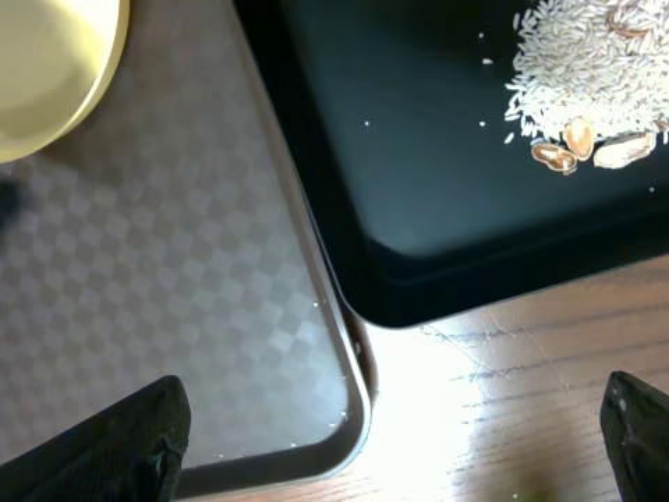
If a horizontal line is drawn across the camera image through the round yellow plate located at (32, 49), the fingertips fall below it.
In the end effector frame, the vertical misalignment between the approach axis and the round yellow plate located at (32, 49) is 2.7 inches up.
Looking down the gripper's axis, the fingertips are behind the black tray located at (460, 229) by 5.6 inches.
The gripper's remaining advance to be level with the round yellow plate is 7.3 inches.
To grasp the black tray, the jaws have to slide right.
